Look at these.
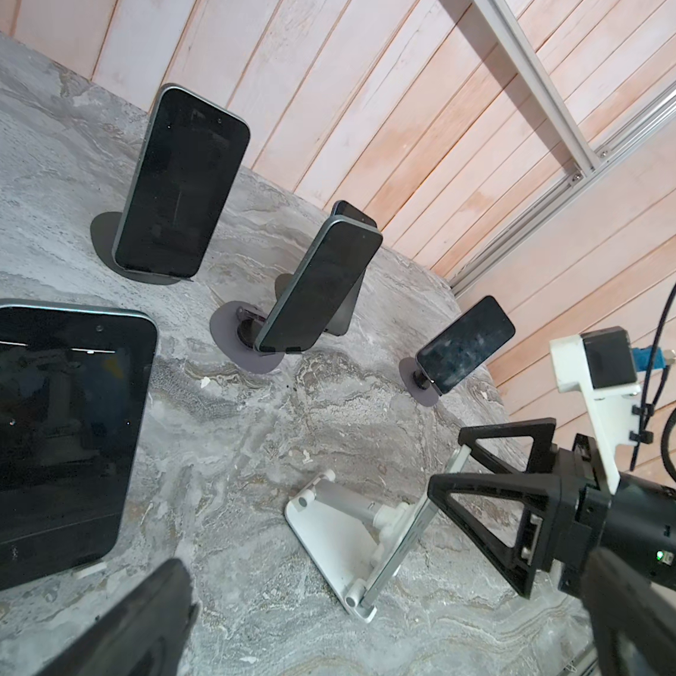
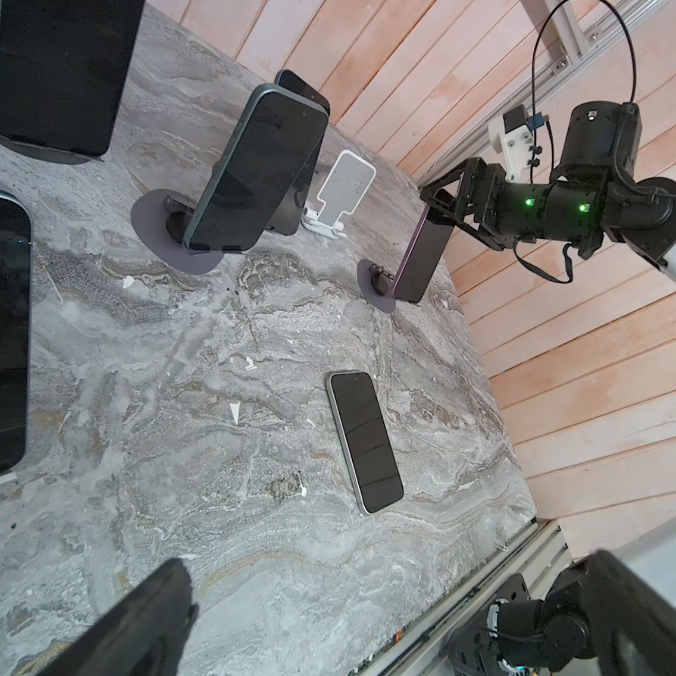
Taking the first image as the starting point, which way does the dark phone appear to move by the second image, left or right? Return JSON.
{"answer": "left"}
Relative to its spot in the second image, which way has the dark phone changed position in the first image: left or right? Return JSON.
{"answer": "right"}
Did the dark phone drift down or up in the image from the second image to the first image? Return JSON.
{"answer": "down"}
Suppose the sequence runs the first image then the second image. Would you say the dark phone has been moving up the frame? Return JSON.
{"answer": "yes"}
